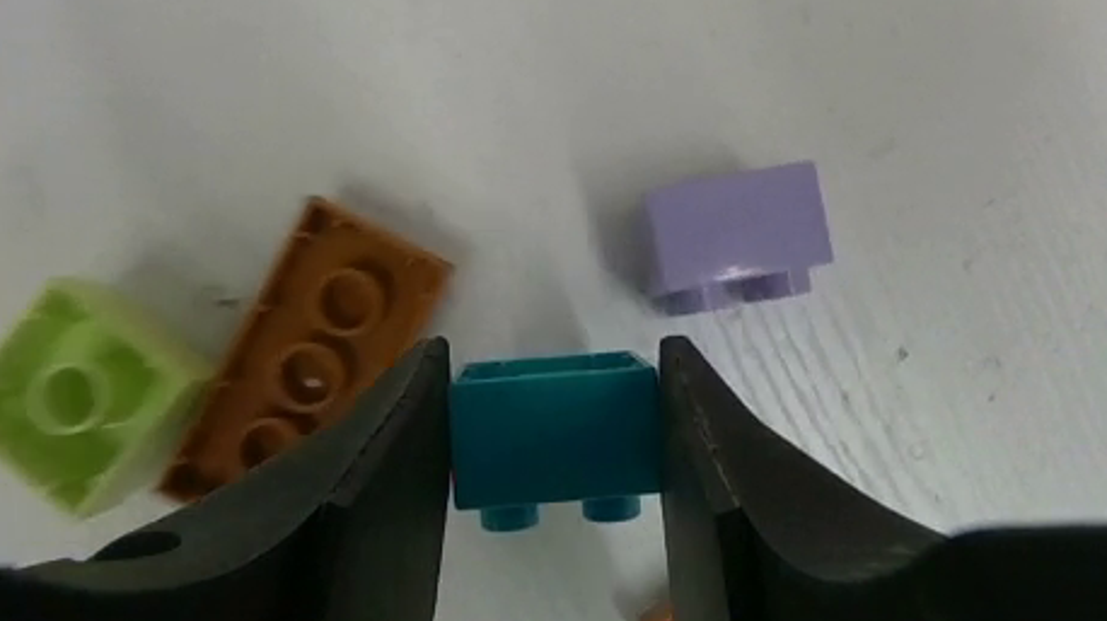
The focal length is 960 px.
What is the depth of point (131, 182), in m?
0.20
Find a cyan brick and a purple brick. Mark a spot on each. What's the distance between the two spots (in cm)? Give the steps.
Cyan brick: pixel (554, 431), depth ≈ 14.4 cm
Purple brick: pixel (733, 235), depth ≈ 17.3 cm
Gap in the image plane ≈ 4.3 cm
Depth gap = 17.3 - 14.4 = 2.9 cm
Total distance = sqrt(gap in the image plane^2 + depth gap^2) = sqrt(4.3^2 + 2.9^2) = 5.2 cm
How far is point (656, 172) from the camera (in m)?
0.20
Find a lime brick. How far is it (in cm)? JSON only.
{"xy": [73, 390], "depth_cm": 17.4}
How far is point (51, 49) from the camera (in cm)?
20.0
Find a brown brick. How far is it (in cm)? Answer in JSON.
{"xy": [310, 349], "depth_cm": 18.5}
